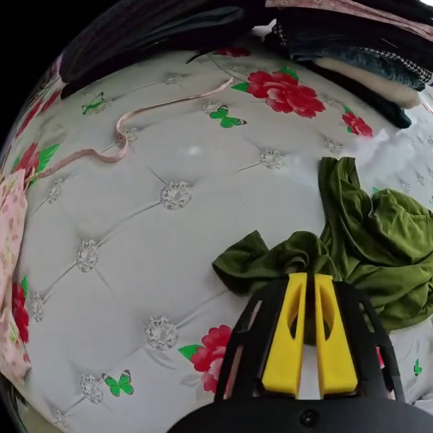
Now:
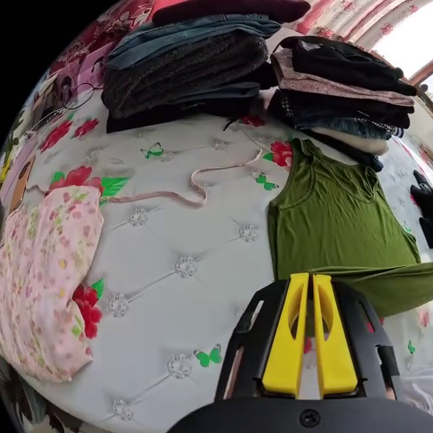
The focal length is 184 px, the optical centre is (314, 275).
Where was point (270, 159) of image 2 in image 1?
[243, 90]
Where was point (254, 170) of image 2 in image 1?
[212, 102]
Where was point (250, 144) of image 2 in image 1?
[218, 74]
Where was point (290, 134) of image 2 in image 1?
[284, 65]
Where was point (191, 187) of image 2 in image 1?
[115, 138]
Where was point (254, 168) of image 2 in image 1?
[212, 100]
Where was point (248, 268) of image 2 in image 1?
[165, 254]
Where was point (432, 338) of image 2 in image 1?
out of view
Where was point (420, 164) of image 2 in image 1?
out of view
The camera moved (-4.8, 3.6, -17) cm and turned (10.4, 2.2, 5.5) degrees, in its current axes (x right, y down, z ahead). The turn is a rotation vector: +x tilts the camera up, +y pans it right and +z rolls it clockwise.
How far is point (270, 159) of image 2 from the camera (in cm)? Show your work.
Same point in image 1: (243, 90)
Lens distortion: too large to triangulate
Depth by eye ≈ 43.5 cm
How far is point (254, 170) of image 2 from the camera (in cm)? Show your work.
Same point in image 1: (212, 102)
Lens distortion: too large to triangulate
Depth by eye ≈ 39.8 cm
